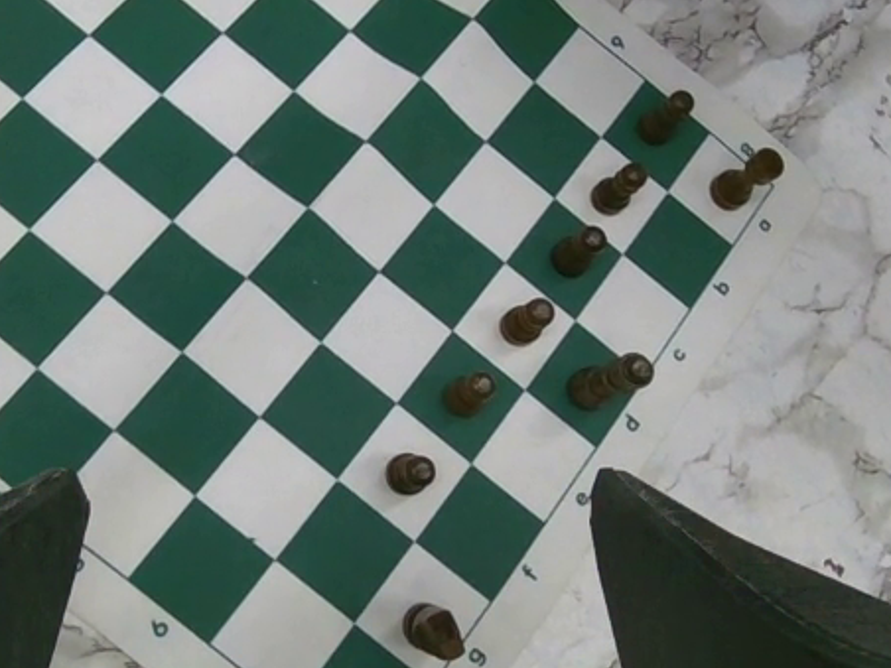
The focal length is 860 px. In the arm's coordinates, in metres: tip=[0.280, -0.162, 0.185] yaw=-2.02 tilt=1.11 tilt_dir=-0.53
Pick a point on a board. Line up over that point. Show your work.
Board: at (127, 241)
Where the gripper would land: (274, 538)
Offset right in the image ≈ -0.059 m
Offset up in the image ≈ 0.109 m
Image right, in the arm's axes = (cos(yaw), sin(yaw)) = (cos(-2.02), sin(-2.02)) = (-0.434, -0.901)
Image up, in the arm's axes = (-sin(yaw), cos(yaw)) = (0.901, -0.434)
Move = offset right × image right + offset up × image up = -0.059 × (-0.434, -0.901) + 0.109 × (0.901, -0.434) = (0.124, 0.006) m
Goal = tip + move = (0.280, -0.162) + (0.124, 0.006) = (0.404, -0.156) m
Length of the move = √(0.124² + 0.006²) = 0.124 m
Already lined up (within 0.02 m)? 0.124 ≥ 0.02, so no
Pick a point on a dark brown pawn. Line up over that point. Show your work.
Dark brown pawn: at (655, 129)
Where the gripper would land: (274, 538)
Offset right in the image ≈ 0.155 m
Offset up in the image ≈ 0.171 m
Image right, in the arm's axes = (cos(yaw), sin(yaw)) = (cos(-2.02), sin(-2.02)) = (-0.434, -0.901)
Image up, in the arm's axes = (-sin(yaw), cos(yaw)) = (0.901, -0.434)
Move = offset right × image right + offset up × image up = 0.155 × (-0.434, -0.901) + 0.171 × (0.901, -0.434) = (0.087, -0.214) m
Goal = tip + move = (0.280, -0.162) + (0.087, -0.214) = (0.367, -0.376) m
Length of the move = √(0.087² + (-0.214)²) = 0.231 m
Already lined up (within 0.02 m)? 0.231 ≥ 0.02, so no
